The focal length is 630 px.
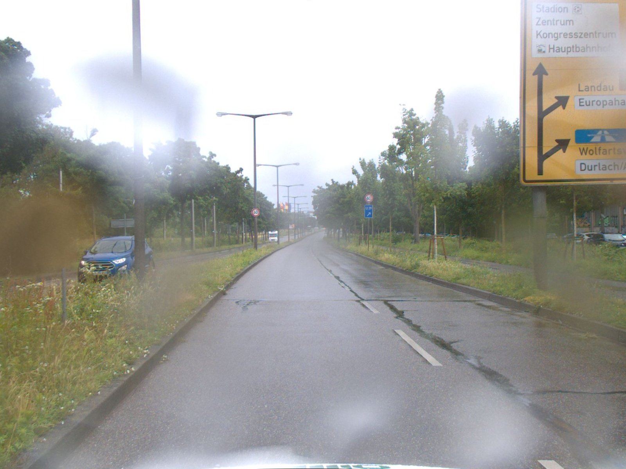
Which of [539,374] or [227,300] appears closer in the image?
[539,374]

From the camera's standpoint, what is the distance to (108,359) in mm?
6618

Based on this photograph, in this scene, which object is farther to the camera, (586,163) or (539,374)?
(586,163)

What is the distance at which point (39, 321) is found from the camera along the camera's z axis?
5.61 m

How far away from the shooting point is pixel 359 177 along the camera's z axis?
1994 inches

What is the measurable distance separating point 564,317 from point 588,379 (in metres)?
5.08

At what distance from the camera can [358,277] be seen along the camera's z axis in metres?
47.0

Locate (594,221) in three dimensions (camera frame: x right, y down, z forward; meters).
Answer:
(4.47, -0.20, 10.07)

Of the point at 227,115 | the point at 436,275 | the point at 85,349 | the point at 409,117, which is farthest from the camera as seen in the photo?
the point at 409,117

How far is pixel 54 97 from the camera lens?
29.1 m

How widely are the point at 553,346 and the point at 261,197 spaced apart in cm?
3884

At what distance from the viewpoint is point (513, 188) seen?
14992mm

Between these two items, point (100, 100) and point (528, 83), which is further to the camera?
point (528, 83)

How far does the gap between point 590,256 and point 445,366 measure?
3955 millimetres

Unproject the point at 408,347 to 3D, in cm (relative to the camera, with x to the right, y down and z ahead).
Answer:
(130, 147, 863)

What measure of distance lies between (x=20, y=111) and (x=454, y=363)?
2279 cm

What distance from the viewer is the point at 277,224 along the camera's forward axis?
154 feet

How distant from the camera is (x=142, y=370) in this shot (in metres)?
6.69

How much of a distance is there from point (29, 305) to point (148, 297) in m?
4.33

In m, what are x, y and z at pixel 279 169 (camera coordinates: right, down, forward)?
(-2.47, -4.60, 46.74)

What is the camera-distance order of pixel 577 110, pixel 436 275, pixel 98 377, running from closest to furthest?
pixel 98 377, pixel 577 110, pixel 436 275

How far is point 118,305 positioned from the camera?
930 centimetres

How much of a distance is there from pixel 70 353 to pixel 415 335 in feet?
16.9
